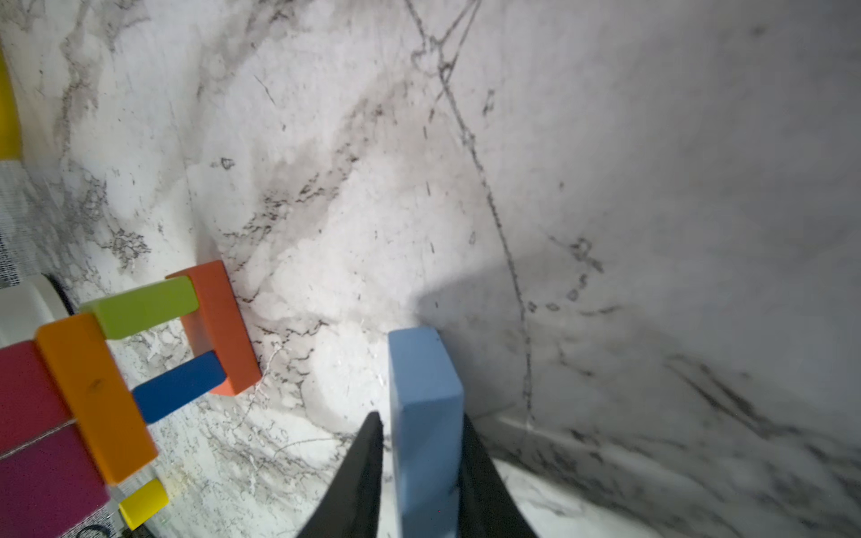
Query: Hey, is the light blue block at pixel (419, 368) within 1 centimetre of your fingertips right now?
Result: no
